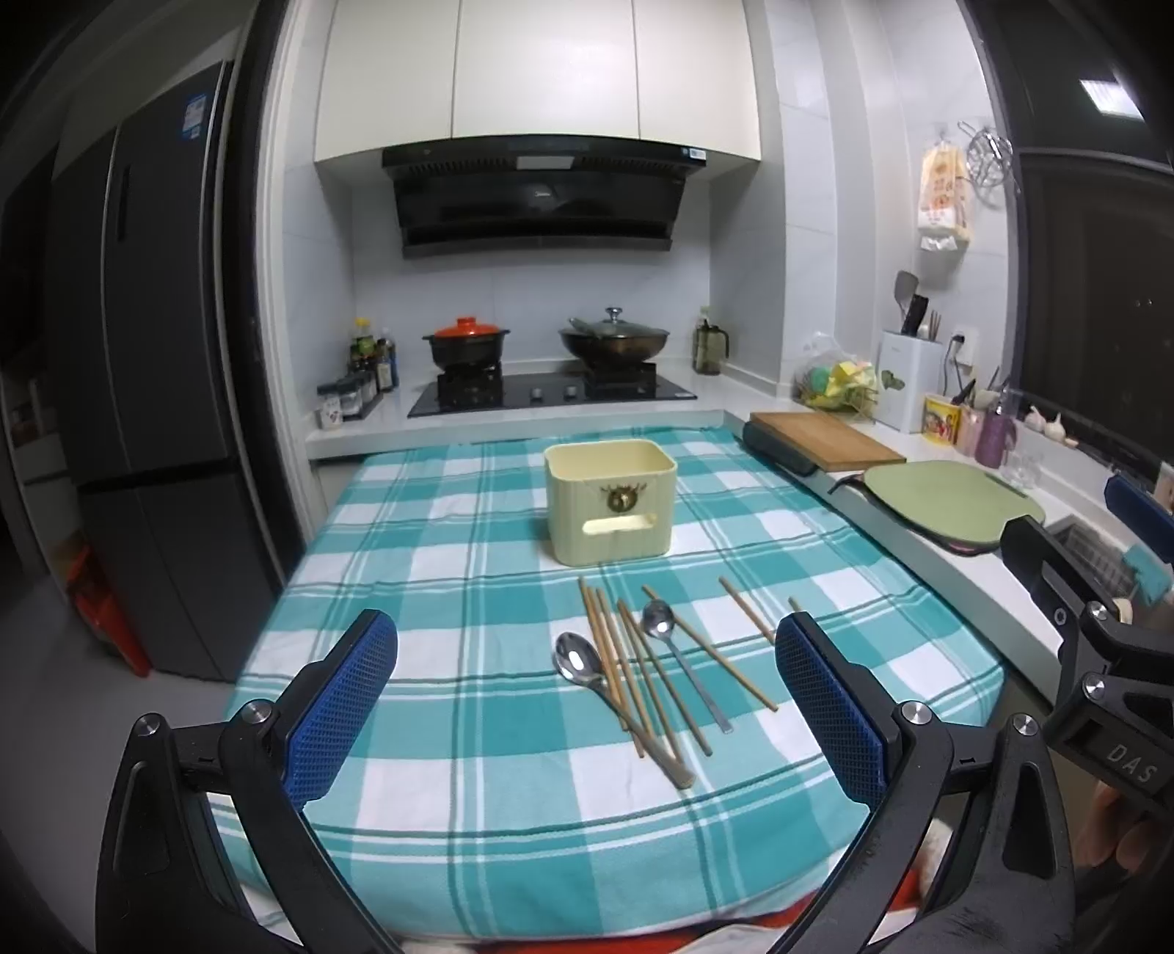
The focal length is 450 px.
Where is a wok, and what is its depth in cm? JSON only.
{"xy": [613, 343], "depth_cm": 115.8}
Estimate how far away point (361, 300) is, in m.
1.317
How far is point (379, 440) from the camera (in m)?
0.961
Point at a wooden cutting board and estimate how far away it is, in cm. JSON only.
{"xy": [817, 435], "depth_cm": 83.5}
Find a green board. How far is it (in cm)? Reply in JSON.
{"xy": [960, 501], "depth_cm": 56.4}
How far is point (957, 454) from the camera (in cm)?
80.4
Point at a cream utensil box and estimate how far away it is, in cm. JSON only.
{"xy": [609, 492], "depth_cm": 55.0}
